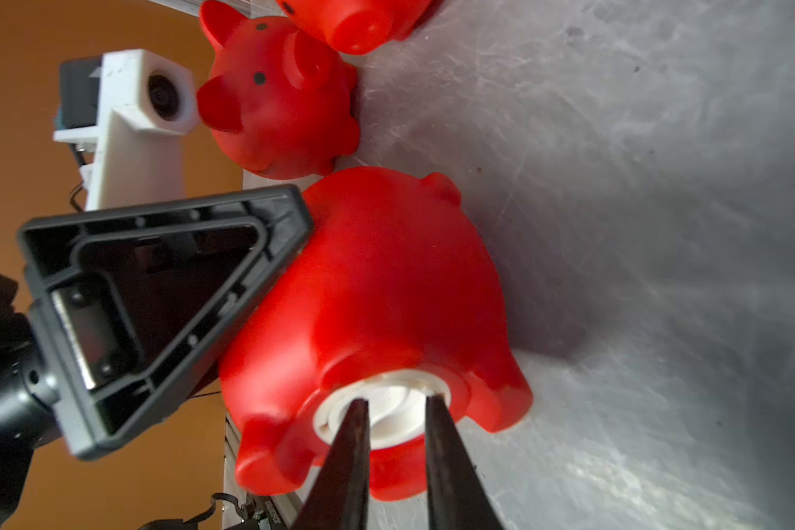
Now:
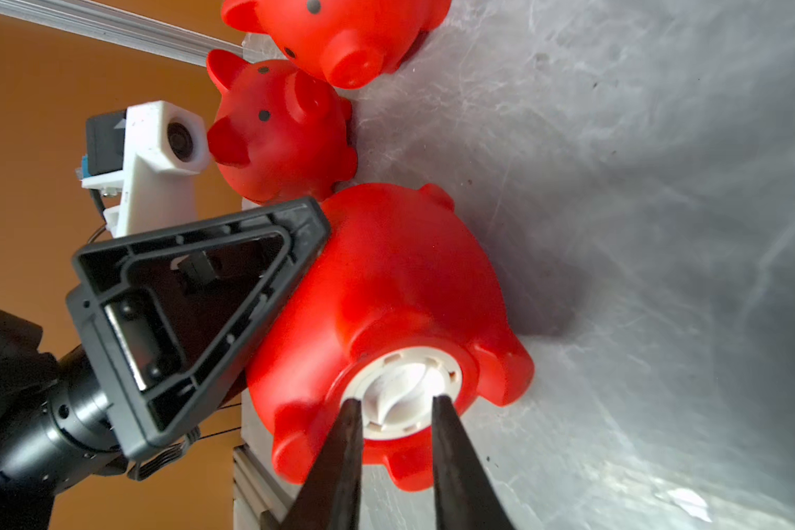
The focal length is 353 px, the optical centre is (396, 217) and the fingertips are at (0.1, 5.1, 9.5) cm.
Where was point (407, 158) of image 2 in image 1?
[413, 136]
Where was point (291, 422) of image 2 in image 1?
[257, 436]
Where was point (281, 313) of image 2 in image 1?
[253, 313]
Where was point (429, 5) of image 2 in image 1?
out of view
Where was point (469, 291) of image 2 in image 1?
[466, 307]
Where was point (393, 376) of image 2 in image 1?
[375, 393]
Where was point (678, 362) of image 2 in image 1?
[703, 404]
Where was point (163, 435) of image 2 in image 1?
[112, 438]
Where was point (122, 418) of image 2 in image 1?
[69, 415]
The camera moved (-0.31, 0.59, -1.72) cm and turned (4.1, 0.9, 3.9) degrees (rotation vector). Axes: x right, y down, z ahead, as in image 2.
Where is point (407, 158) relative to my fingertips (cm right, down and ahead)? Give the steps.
Same point in image 1: (413, 136)
Lens distortion: small
With the camera's turn undone = (413, 136) rotated by (-4.1, -0.9, -3.9) degrees = (403, 161)
Parallax in x = 403 - 407 = -4 px, too small to triangulate
Depth ≈ 23.7 cm
Right of the camera ≈ 0.7 cm
Down from the camera ≈ -3.7 cm
From the fingertips = (right, down, depth) - fingertips = (0.7, -3.7, 23.7) - (0.1, 5.1, 9.5) = (0.6, -8.8, 14.2) cm
Between the fingers? no
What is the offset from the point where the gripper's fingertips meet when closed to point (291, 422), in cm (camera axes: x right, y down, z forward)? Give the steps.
Same point in image 1: (257, 436)
Lens distortion: small
With the camera's turn undone = (257, 436) rotated by (-4.1, -0.9, -3.9) degrees = (260, 484)
Parallax in y = 484 - 422 = 62 px
Pixels from centre = 484 - 217 = 267 px
Depth = (focal length · move down - pixels from centre · move ahead) / parallax = (353 · 0.59 - 267 · (-1.72)) / 62 = (208.27 - (-459.24)) / 62 = 667.51 / 62 = 10.8 cm
Right of the camera ≈ -3.2 cm
Down from the camera ≈ 5.9 cm
From the fingertips = (right, down, depth) - fingertips = (-3.2, 5.9, 10.8) - (0.1, 5.1, 9.5) = (-3.3, 0.8, 1.3) cm
Between the fingers? maybe
